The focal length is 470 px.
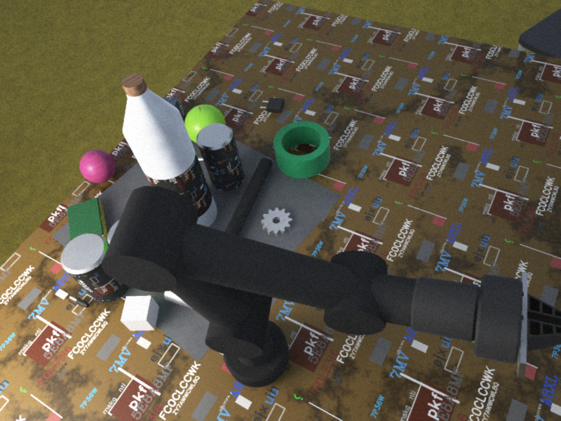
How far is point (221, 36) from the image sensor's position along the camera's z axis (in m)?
2.771

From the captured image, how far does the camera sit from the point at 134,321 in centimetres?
72.2

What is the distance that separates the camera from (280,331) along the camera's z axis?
0.689 m

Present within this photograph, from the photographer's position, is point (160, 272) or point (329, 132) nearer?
point (160, 272)

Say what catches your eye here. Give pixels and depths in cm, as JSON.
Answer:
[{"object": "plug", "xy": [274, 105], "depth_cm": 100.8}, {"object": "bottle", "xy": [165, 146], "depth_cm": 67.8}, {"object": "cube", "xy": [140, 313], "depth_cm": 72.6}]

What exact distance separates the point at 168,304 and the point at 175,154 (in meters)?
0.252

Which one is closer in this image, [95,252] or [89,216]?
[95,252]

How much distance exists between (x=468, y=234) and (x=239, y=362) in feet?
1.408

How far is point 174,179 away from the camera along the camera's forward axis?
0.733m

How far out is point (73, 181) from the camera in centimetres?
221.6

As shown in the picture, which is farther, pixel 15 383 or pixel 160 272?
pixel 15 383

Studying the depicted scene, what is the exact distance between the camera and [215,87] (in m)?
1.092

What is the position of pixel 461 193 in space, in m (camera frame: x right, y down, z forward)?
(0.322, -0.031, 0.835)

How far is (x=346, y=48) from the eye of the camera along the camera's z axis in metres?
1.119

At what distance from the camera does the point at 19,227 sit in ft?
6.850

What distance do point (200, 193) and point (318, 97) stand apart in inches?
15.33

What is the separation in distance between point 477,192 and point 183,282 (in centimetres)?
58.3

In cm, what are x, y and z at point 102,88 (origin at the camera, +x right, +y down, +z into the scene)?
(-99.7, -68.3, 261.7)
